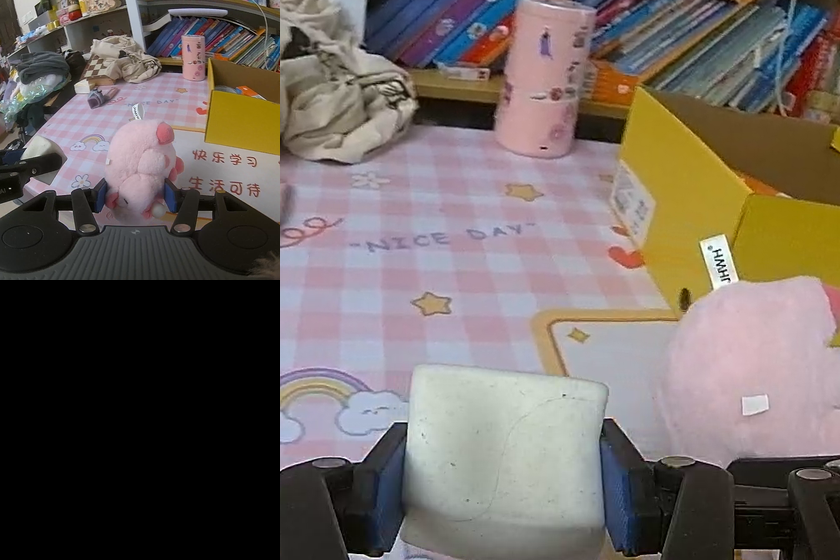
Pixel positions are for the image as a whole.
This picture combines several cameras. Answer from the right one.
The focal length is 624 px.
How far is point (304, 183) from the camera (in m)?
0.524
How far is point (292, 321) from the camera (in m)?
0.372
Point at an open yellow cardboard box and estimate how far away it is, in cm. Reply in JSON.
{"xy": [824, 243], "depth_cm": 37.7}
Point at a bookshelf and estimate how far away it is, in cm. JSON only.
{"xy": [674, 18], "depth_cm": 74.2}
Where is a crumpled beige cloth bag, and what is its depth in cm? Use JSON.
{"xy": [291, 68], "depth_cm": 51.4}
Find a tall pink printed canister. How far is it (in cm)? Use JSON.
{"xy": [545, 77], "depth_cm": 60.1}
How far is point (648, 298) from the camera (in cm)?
45.8
